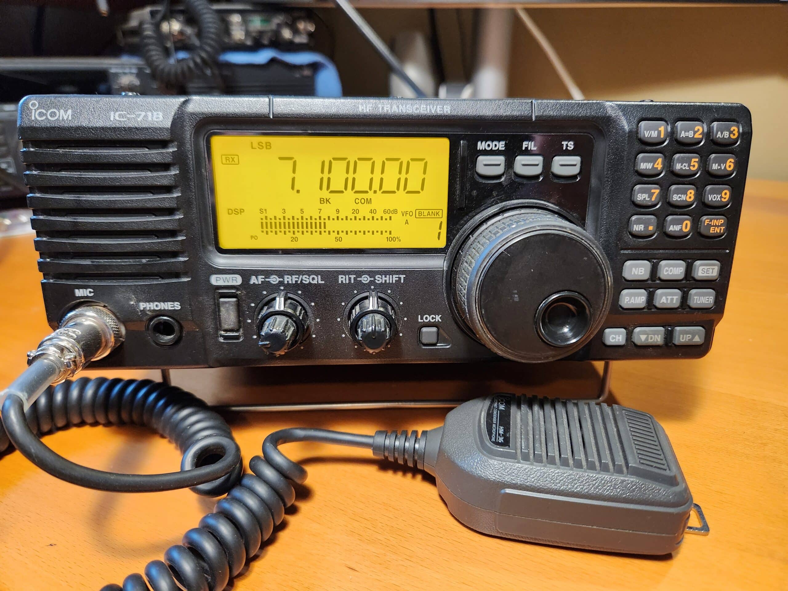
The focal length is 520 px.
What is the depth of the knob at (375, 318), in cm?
17.4
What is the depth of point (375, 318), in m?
0.166
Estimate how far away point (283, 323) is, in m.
0.164
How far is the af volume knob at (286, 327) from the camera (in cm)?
17.3
